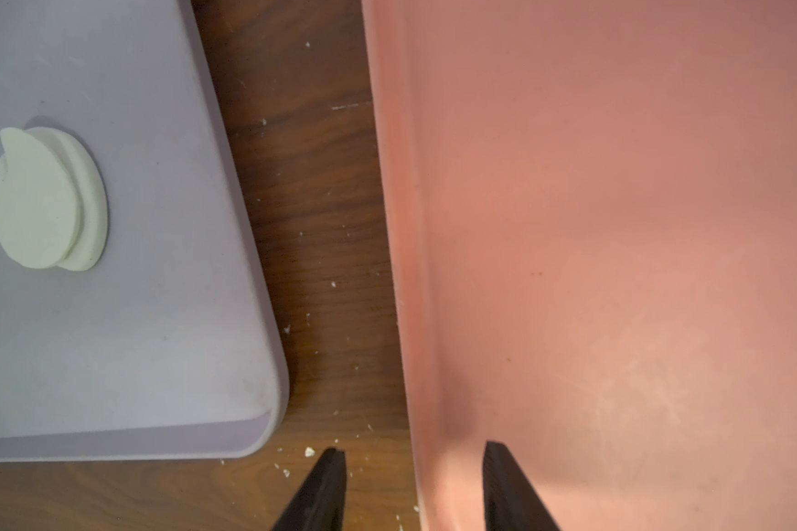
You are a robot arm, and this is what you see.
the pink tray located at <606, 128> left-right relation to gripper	right
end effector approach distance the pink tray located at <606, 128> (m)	0.032
